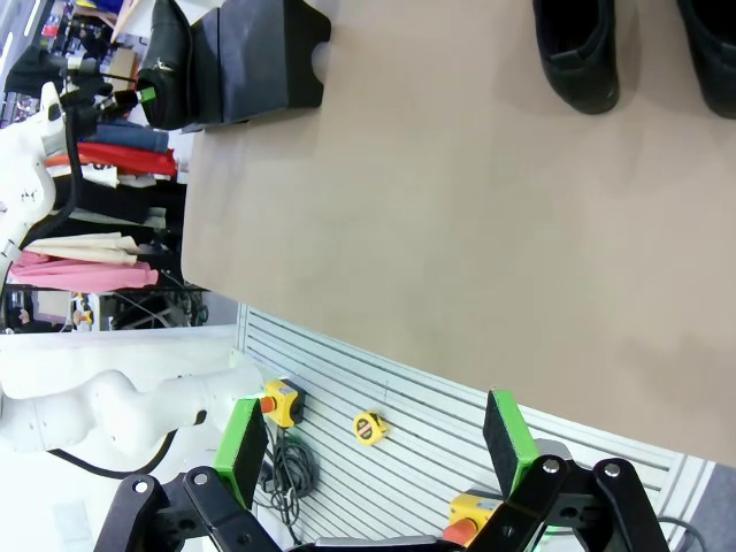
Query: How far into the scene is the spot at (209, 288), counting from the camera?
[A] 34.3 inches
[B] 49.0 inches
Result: A
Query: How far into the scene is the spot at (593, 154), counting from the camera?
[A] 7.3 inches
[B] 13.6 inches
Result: B
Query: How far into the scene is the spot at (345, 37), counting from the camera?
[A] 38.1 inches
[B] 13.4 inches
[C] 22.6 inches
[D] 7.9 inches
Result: C
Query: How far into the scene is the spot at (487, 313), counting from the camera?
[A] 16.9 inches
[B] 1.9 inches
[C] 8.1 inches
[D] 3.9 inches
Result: A
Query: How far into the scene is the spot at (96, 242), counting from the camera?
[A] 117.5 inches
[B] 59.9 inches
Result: B
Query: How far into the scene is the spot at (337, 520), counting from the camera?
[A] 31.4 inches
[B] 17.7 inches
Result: A
